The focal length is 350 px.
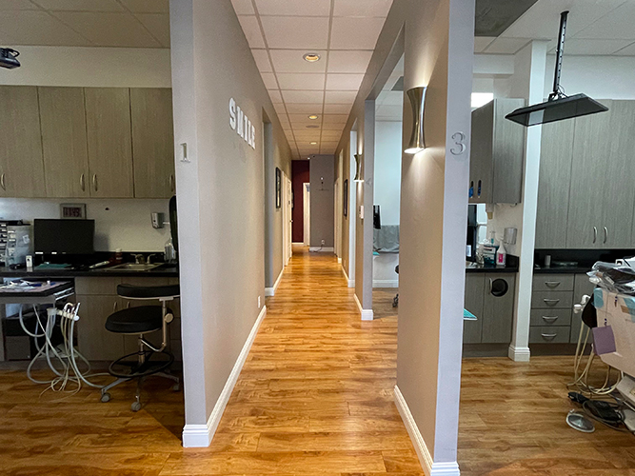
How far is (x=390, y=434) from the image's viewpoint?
2.15 metres

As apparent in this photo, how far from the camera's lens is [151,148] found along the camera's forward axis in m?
3.16

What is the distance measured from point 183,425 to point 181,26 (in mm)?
2365

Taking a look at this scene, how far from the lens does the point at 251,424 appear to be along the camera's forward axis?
89.2 inches

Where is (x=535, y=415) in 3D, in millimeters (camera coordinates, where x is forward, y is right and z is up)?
(2325, 1500, -1219)

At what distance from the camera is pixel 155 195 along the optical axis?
3.22 meters

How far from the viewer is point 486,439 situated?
2096 millimetres

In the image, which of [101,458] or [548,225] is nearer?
[101,458]

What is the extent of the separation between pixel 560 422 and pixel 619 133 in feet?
8.77

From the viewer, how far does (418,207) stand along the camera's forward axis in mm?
2016

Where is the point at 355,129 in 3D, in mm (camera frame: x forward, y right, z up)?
(5225, 584, 1638)

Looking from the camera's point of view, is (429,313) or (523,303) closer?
(429,313)

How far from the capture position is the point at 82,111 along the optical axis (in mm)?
3108

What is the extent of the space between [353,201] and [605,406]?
4.26 metres

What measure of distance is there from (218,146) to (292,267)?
18.5 ft

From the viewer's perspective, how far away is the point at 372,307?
4.81m

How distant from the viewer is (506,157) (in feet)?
10.3

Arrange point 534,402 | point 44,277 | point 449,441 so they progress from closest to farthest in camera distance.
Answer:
point 449,441, point 534,402, point 44,277

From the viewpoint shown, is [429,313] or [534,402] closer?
[429,313]

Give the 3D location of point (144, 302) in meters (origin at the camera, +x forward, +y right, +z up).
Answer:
(3.17, -1.55, -0.58)

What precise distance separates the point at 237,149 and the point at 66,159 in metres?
1.61

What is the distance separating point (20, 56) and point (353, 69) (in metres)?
3.18

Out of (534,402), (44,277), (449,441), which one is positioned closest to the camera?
(449,441)
